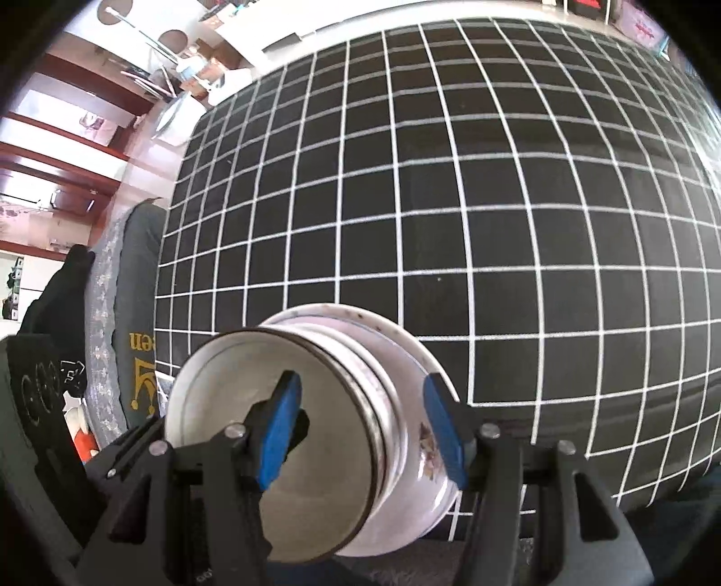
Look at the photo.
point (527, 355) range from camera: 16.9 cm
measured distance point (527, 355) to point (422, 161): 17.7 cm
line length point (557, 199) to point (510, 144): 6.2 cm
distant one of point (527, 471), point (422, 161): point (422, 161)
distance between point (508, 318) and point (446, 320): 4.6 cm
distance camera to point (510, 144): 18.2 cm
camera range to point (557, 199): 16.6 cm
